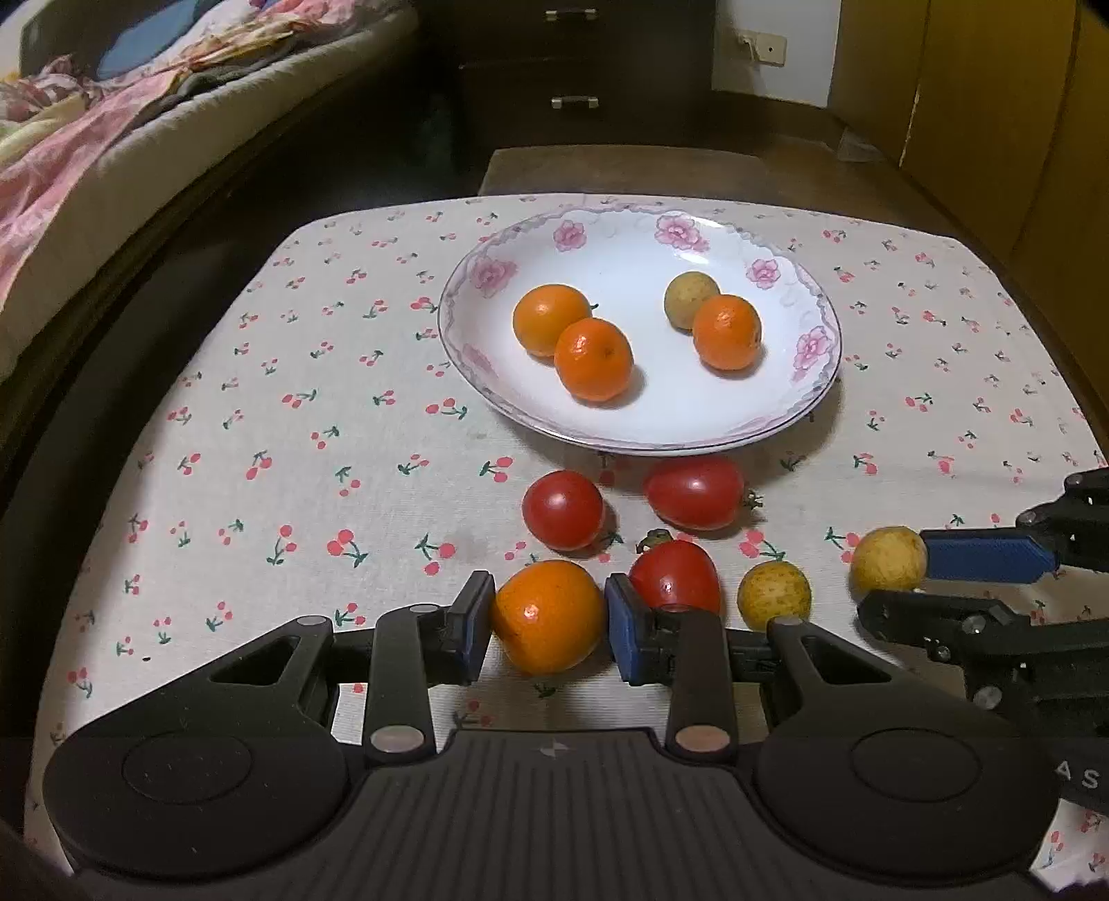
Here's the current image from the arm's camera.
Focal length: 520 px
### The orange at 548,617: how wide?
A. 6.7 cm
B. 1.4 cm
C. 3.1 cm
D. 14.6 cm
C

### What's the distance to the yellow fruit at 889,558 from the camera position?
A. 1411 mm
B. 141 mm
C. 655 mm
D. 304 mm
B

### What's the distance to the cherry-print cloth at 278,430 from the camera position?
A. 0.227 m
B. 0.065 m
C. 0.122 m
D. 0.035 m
A

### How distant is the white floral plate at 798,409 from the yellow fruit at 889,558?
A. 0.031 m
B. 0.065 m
B

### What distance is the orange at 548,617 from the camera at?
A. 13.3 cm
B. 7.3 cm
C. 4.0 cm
A

